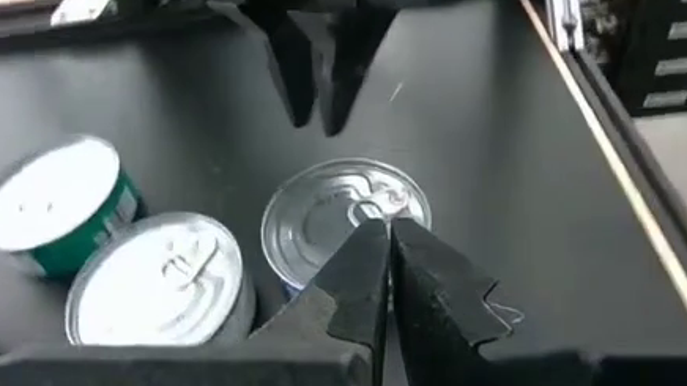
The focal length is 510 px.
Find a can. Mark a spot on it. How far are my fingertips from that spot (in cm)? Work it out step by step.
Where the fingertips would meet: pixel (389, 238), depth ≈ 11.0 cm
Can: pixel (164, 293), depth ≈ 24.1 cm
Forward = object depth − fingertip depth = 24.1 − 11.0 = 13.1 cm
Right of the fingertips ≈ -9.4 cm
Down from the fingertips ≈ 4.9 cm
Total distance = √(forward² + right² + down²) = √(13.1² + (-9.4)² + 4.9²) = 16.9 cm
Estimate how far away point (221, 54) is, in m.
0.438
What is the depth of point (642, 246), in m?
0.263
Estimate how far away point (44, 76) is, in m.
0.451
